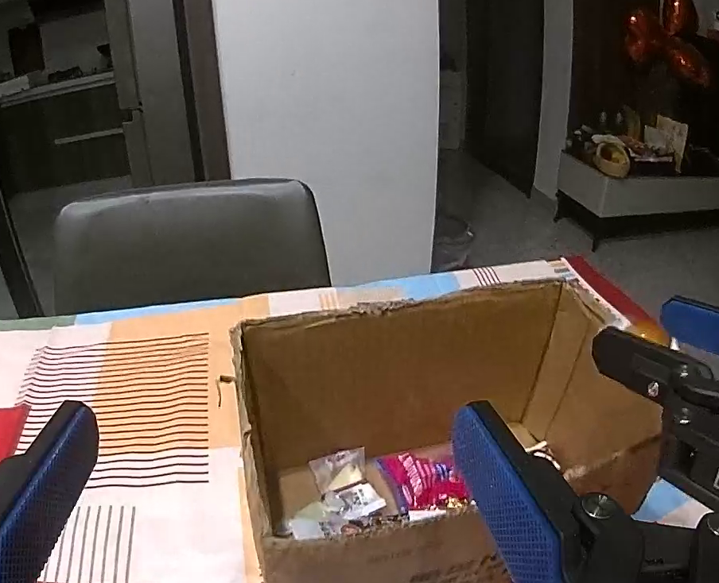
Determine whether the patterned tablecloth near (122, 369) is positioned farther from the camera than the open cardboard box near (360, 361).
yes

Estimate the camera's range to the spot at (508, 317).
About 32 centimetres from the camera.

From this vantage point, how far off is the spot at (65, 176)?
About 279 centimetres.

